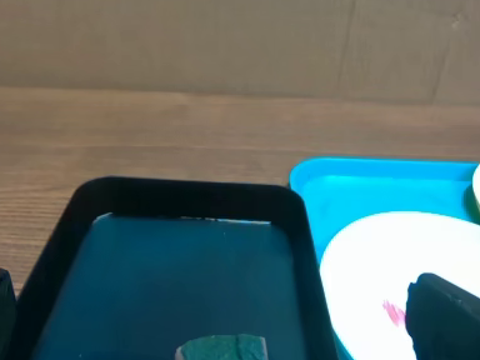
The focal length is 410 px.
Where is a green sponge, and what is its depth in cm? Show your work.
Position in the image: (218, 353)
Edge pixels: (176, 352), (265, 352)
Apparent size = 265 - 176 = 89 px
True size ≈ 5.0 cm
Distance = focal length × true size / apparent size = 410 × 5.0 / 89 = 23.0 cm
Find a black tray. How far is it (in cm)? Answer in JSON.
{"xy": [176, 263], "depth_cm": 32.1}
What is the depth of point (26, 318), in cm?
25.4
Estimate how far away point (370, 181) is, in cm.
41.9
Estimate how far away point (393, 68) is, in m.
0.590
